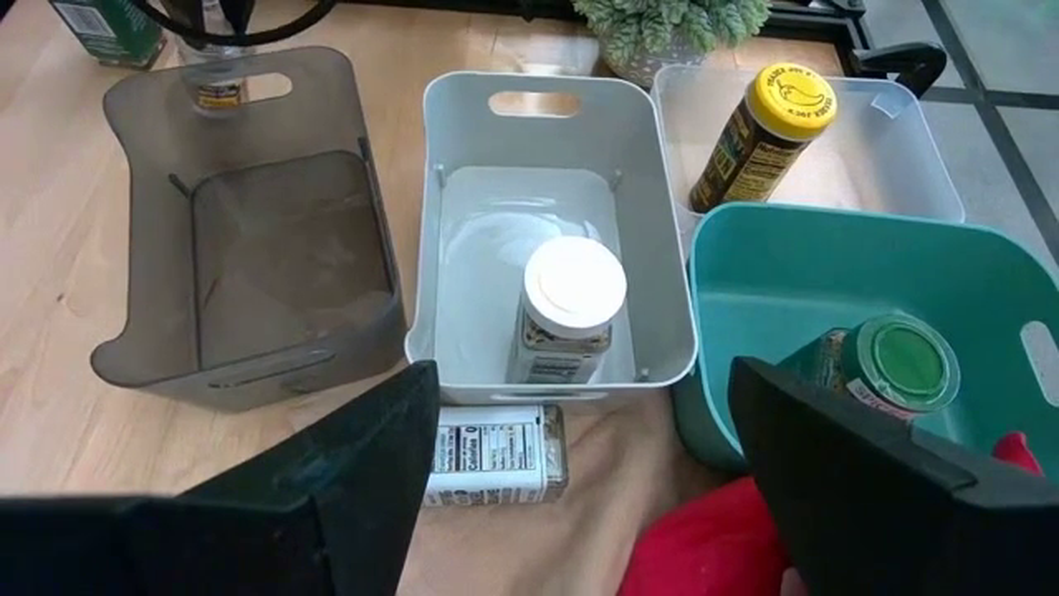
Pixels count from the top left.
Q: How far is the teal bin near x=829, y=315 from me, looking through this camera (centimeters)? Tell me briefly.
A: Measured from the camera, the teal bin near x=829, y=315 is 36.0cm away.
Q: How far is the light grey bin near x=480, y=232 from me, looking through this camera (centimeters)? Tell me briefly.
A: Measured from the camera, the light grey bin near x=480, y=232 is 37.2cm away.
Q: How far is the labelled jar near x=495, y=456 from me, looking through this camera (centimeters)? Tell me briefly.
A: Measured from the camera, the labelled jar near x=495, y=456 is 26.3cm away.
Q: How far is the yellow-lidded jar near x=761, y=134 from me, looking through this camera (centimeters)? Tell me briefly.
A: Measured from the camera, the yellow-lidded jar near x=761, y=134 is 30.9cm away.
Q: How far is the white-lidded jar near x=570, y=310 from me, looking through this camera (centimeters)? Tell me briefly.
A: Measured from the camera, the white-lidded jar near x=570, y=310 is 22.7cm away.
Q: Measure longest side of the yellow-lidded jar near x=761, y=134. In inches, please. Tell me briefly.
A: The real-world length of the yellow-lidded jar near x=761, y=134 comes to approximately 4.4in.
